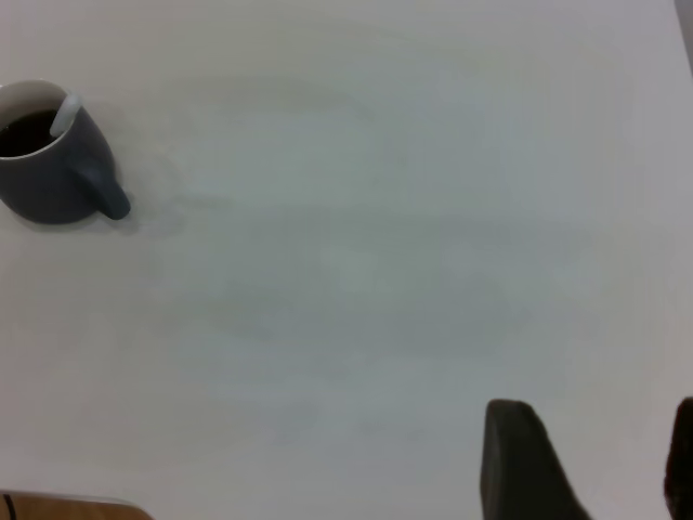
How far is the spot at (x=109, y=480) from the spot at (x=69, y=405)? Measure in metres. 0.062
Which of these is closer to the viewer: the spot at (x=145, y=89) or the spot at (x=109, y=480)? spot at (x=109, y=480)
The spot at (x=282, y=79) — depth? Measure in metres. 0.612
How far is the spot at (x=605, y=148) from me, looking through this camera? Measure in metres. 0.585
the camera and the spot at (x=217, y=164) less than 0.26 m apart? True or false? false
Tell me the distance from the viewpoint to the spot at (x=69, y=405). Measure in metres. 0.463
